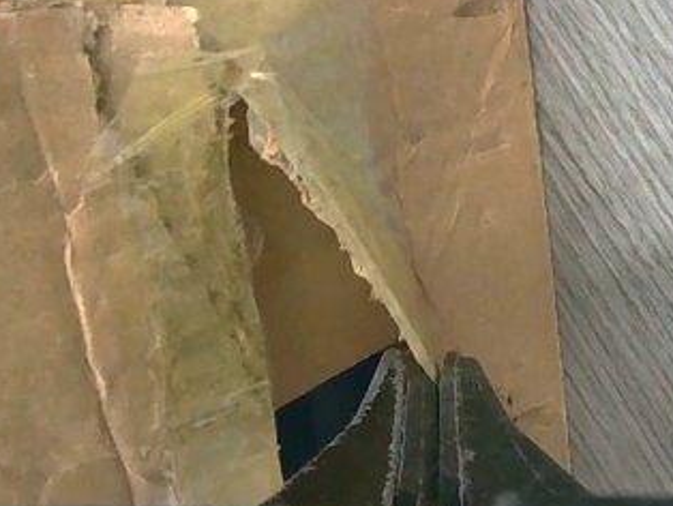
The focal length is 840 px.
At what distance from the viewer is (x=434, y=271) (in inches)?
6.90

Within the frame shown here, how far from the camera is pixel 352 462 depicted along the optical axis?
0.094 meters

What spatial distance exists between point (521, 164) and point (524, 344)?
4.2 cm

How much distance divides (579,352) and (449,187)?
0.185ft

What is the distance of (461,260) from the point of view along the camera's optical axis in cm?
17.8

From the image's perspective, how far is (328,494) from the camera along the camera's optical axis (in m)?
0.085

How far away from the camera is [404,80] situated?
165 millimetres

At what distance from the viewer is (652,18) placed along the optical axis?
155 millimetres

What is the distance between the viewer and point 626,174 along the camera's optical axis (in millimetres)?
171

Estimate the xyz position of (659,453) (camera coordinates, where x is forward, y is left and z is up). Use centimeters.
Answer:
(18.9, -7.6, -4.7)

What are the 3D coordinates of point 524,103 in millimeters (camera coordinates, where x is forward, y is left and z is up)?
(178, -41, 32)

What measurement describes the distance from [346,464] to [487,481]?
0.64 inches

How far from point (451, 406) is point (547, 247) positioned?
86 mm

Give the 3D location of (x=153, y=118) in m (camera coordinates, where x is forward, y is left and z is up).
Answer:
(0.127, 0.026, 0.019)

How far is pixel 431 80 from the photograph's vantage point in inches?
6.60

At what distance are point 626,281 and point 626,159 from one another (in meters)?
0.028

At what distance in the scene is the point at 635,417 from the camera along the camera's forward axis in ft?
0.625
